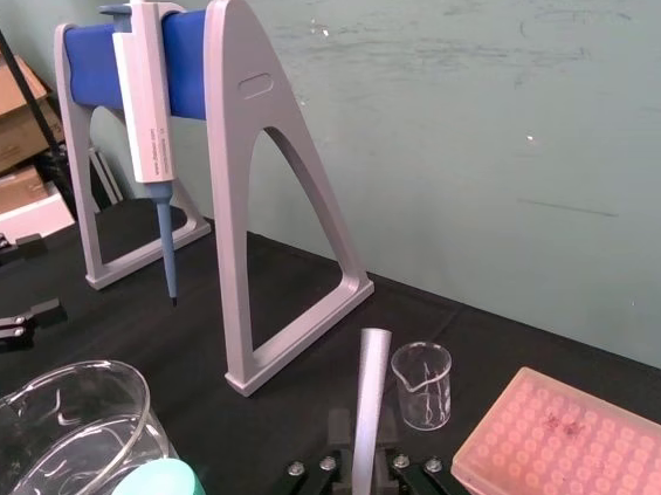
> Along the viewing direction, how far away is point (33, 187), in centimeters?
150.7 cm
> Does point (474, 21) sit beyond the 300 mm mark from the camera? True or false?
true
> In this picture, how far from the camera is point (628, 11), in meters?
0.445 m
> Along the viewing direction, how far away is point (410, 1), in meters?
0.587 m
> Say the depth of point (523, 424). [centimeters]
24.8 cm
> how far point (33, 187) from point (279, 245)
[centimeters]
132.4 cm
